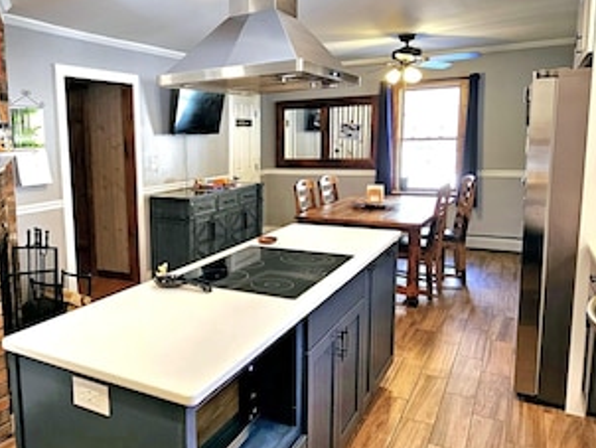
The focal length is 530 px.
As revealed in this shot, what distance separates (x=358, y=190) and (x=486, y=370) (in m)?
4.06

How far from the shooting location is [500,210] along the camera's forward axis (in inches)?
280

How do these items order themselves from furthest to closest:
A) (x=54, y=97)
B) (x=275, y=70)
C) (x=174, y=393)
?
(x=54, y=97) > (x=275, y=70) > (x=174, y=393)

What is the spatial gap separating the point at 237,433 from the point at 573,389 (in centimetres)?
218

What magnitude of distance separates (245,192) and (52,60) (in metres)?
2.78

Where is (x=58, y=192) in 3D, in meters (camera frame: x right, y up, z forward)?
(-2.03, 0.27, 4.17)

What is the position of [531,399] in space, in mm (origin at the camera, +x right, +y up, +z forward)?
(1217, -965, 3375)

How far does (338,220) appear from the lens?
14.7 feet

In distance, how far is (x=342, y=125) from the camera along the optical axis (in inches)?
296

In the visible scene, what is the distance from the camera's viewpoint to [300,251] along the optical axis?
9.21ft

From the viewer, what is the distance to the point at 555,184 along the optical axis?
313cm

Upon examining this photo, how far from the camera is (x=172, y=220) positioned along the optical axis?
17.2ft

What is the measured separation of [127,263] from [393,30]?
3.43 metres

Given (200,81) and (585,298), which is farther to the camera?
(585,298)

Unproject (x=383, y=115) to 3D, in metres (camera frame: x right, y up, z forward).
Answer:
(0.97, 1.37, 7.13)

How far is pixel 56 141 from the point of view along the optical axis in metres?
4.09

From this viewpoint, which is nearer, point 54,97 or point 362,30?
point 54,97

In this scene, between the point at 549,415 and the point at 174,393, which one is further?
the point at 549,415

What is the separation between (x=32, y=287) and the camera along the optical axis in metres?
3.50

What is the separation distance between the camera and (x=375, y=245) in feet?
9.80

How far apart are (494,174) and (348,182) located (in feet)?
5.50

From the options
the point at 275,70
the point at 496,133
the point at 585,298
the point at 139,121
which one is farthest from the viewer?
the point at 496,133

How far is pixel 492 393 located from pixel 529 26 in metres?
3.64
